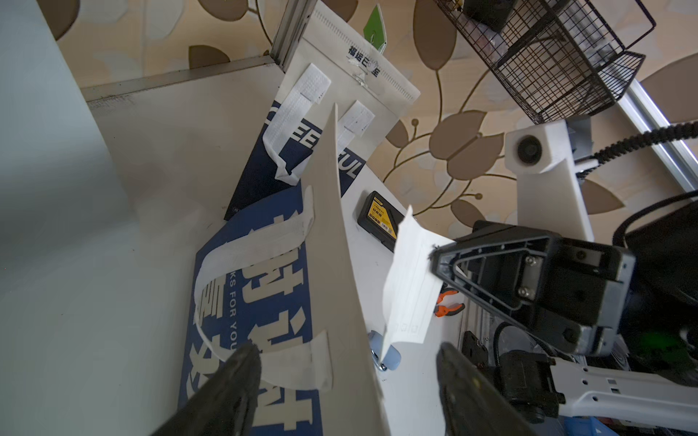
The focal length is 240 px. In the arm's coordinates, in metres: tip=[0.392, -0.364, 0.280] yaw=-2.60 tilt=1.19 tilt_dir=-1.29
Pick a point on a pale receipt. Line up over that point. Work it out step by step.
Pale receipt: at (413, 286)
Where the gripper would land: (264, 380)
Error right in the picture: about 0.074 m
Error up in the picture: about 0.052 m
Picture right, in the arm's axes = (cos(yaw), sin(yaw)) = (cos(-2.60), sin(-2.60)) = (-0.857, -0.516)
Picture up, in the arm's axes = (-sin(yaw), cos(yaw)) = (0.516, -0.857)
Move = error right * picture right + error up * picture up = 0.074 * (-0.857, -0.516) + 0.052 * (0.516, -0.857) = (-0.037, -0.083) m
Goal = tip + move = (0.392, -0.364) + (-0.037, -0.083) = (0.355, -0.447) m
Length of the move = sqrt((-0.037)^2 + (-0.083)^2) = 0.091 m
Already lined up (within 0.02 m)? 0.091 >= 0.02, so no
